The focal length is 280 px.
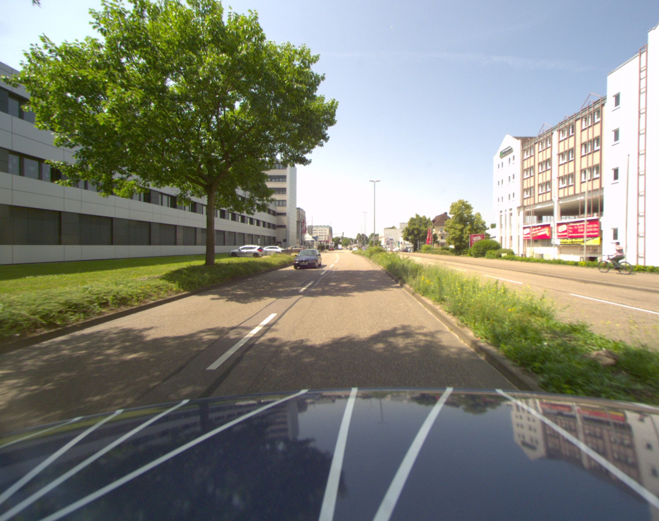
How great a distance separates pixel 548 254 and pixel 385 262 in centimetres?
2851

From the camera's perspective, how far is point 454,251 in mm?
46223

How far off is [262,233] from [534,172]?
49.2 metres

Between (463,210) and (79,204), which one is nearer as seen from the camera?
(79,204)

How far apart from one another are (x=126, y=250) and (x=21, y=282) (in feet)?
47.9

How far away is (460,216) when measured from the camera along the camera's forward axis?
4237cm

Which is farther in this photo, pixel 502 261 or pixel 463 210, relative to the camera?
pixel 463 210

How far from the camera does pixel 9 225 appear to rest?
57.3 ft

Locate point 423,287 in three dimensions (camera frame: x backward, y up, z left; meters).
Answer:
(-7.56, -0.74, -2.60)

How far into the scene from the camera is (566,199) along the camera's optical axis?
31.1 m

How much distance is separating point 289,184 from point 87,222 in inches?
2177

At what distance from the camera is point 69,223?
2077cm

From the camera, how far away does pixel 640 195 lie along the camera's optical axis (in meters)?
19.2

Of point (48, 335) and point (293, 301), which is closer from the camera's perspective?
point (48, 335)

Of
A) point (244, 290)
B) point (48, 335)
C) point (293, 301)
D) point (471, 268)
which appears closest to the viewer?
point (48, 335)

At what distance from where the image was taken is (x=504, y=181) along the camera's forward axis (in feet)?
142

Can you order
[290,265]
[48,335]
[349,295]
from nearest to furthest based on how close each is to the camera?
1. [48,335]
2. [349,295]
3. [290,265]

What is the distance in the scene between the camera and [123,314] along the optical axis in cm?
723

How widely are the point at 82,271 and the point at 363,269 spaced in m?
15.1

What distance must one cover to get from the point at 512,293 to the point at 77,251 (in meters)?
26.6

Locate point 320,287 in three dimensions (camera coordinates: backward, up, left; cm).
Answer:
(-1142, -109, 30)

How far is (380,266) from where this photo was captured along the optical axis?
19.5 meters

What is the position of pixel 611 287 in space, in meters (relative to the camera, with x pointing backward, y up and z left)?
(-10.65, -1.13, -11.70)
